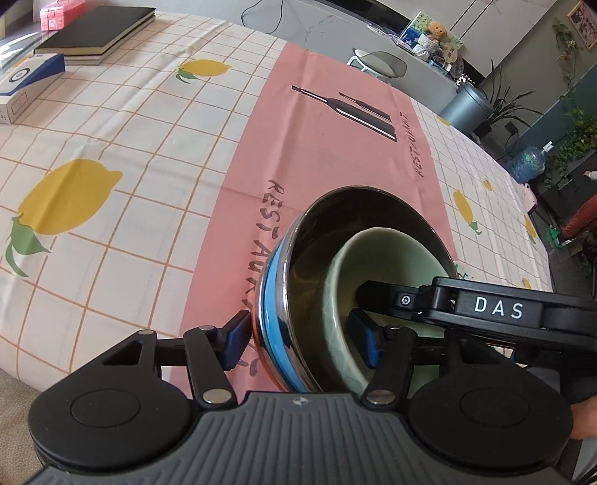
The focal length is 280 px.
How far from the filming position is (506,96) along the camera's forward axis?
1463 millimetres

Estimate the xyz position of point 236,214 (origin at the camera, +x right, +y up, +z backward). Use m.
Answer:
(-0.051, 0.029, -0.222)

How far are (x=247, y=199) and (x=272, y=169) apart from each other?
46mm

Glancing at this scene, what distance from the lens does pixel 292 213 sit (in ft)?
0.80

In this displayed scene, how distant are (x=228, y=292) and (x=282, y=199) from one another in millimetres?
98

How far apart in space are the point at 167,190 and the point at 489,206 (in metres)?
0.53

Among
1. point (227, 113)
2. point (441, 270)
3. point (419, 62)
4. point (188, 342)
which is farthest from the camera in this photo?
point (419, 62)

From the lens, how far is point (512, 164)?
1.97 m

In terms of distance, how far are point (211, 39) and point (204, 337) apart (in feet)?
1.53

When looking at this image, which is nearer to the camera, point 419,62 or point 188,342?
point 188,342

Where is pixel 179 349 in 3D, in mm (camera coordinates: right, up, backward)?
(-42, -35, -87)

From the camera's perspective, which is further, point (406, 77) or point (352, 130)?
point (406, 77)

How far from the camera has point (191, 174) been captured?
22.1cm

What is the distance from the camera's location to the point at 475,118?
1.34m

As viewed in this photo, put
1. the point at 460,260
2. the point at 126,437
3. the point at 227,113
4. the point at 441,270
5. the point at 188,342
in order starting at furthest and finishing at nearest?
the point at 460,260
the point at 227,113
the point at 441,270
the point at 188,342
the point at 126,437

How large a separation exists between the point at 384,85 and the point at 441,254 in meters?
0.49

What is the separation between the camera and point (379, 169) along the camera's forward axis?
0.33 meters

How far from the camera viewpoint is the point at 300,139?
0.964ft

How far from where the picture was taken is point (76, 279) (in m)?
0.15

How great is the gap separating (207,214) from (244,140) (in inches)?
3.84

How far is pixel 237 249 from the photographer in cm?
20.9

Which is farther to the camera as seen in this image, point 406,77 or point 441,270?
point 406,77

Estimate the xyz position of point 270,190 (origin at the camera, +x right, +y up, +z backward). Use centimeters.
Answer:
(-2.5, 5.3, -24.5)
